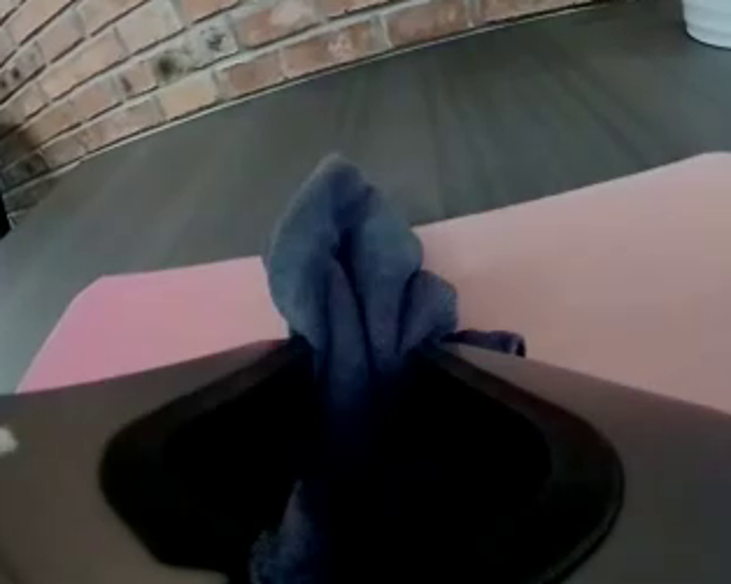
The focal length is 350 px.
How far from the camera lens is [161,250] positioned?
0.803 ft

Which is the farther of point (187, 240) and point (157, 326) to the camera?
point (187, 240)

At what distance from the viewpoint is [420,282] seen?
11.8cm

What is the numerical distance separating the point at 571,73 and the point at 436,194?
171 millimetres

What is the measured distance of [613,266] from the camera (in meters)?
0.13

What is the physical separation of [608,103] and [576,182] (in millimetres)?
88

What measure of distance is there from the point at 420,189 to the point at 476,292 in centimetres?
7.9

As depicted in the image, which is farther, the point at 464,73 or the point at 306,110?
the point at 306,110

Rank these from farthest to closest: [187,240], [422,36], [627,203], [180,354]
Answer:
[422,36], [187,240], [180,354], [627,203]

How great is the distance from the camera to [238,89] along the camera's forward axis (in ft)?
1.37

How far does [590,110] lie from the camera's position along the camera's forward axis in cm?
18.5

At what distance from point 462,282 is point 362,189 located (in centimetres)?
6.0

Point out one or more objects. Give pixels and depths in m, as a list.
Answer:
- cloth (352, 273): 0.115 m

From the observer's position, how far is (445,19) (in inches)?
12.73

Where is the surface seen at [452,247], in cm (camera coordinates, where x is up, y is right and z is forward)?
(1.9, 4.1, 16.2)

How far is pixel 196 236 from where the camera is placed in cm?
24.0

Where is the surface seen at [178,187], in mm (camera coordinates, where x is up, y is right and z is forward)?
(91, -182, 306)

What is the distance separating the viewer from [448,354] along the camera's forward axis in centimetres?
9.6
